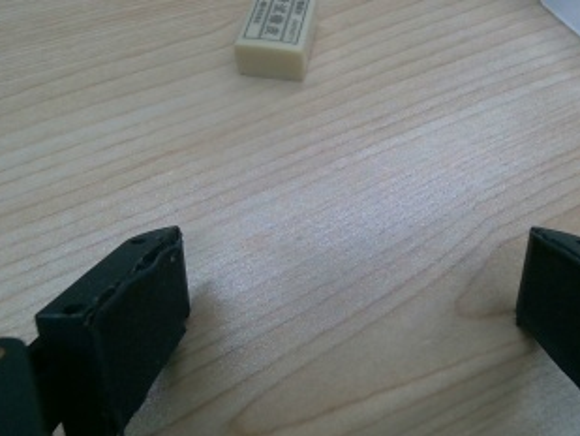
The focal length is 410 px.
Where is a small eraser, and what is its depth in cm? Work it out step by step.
Location: (278, 36)
Endpoints: (242, 33), (309, 41)
Apparent size = √((309 - 242)² + (41 - 33)²) = 67 px
True size ≈ 2.2 cm
Distance from the camera = focal length · true size / apparent size = 410 · 2.2 / 67 = 13.5 cm
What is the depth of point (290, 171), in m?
0.121
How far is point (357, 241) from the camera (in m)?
0.111
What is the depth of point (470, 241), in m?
0.111
